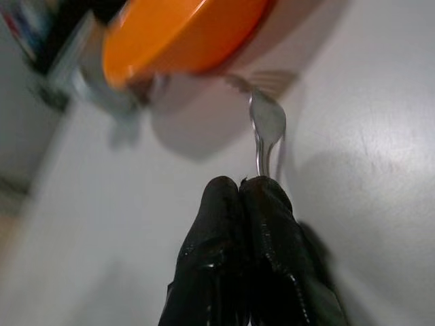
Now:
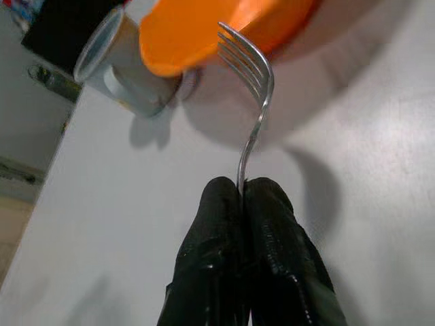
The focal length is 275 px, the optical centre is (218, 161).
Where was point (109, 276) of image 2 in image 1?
[78, 271]
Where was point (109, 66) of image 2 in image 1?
[76, 69]
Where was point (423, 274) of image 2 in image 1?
[328, 230]
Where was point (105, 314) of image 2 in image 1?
[71, 308]
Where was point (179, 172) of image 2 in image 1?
[142, 165]
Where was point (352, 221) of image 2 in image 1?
hidden
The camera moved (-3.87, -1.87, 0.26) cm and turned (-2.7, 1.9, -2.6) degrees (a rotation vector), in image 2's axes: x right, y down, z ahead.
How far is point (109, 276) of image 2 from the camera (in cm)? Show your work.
Same point in image 1: (78, 271)
Lens distortion: small
With the camera's turn undone = (78, 271) rotated by (2.7, -1.9, 2.6) degrees = (64, 251)
Parallax in x = 64 - 109 = -45 px
Pixels from centre = 64 - 218 = -154 px
Depth = (focal length * move right - pixels from centre * move ahead) / parallax = (275 * (-3.87) - (-154) * 0.26) / (-45) = (-1064.25 - (-40.04)) / (-45) = -1024.21 / (-45) = 22.8 cm
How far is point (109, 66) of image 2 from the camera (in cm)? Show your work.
Same point in image 1: (76, 69)
Lens distortion: small
With the camera's turn undone = (76, 69) rotated by (2.7, -1.9, 2.6) degrees = (66, 46)
Parallax in x = 66 - 109 = -43 px
Pixels from centre = 66 - 218 = -152 px
Depth = (focal length * move right - pixels from centre * move ahead) / parallax = (275 * (-3.87) - (-152) * 0.26) / (-43) = (-1064.25 - (-39.52)) / (-43) = -1024.73 / (-43) = 23.8 cm
